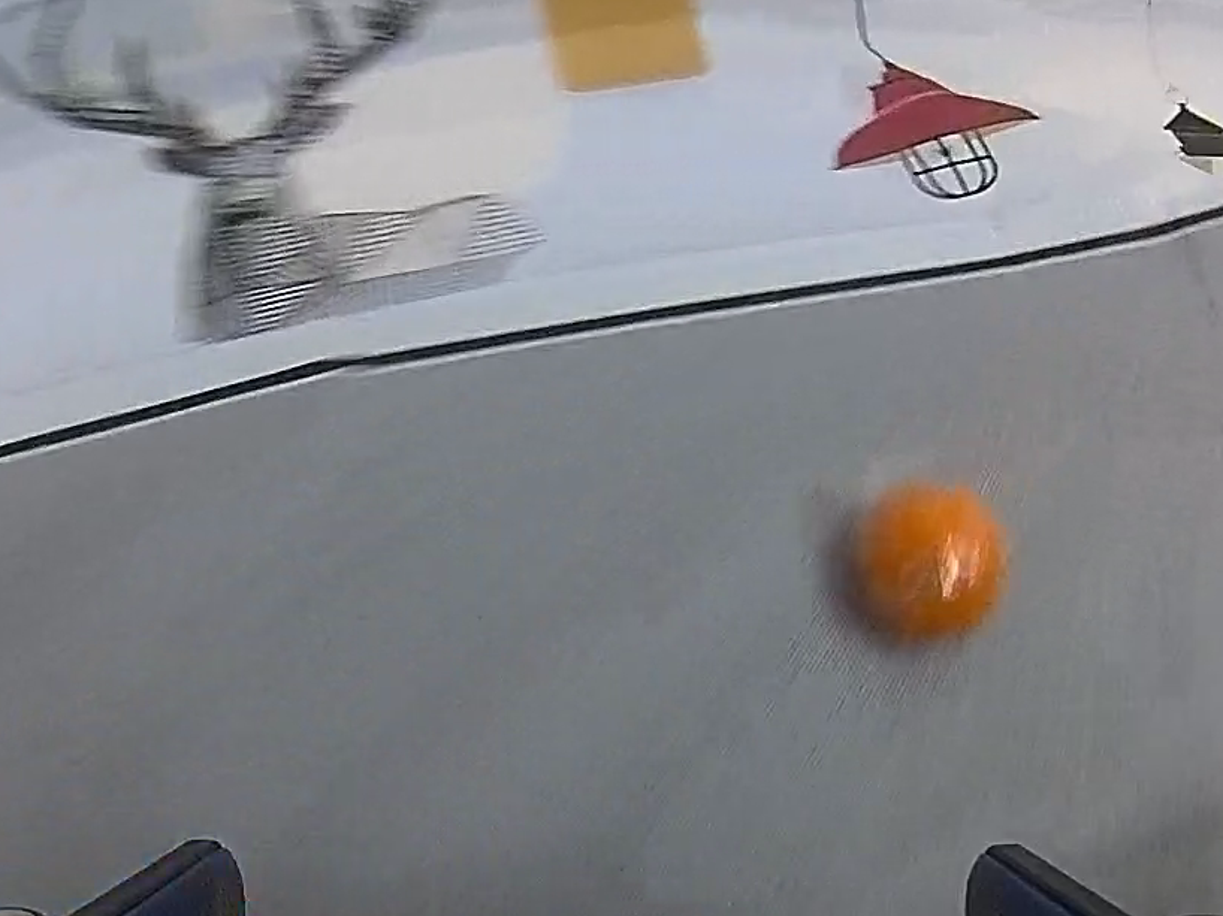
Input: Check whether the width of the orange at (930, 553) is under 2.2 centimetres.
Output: no
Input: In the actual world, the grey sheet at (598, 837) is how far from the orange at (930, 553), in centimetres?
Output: approx. 10.2 centimetres
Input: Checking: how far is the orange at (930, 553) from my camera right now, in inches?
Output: approx. 10.1 inches
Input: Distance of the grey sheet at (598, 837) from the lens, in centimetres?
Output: approx. 25.0 centimetres
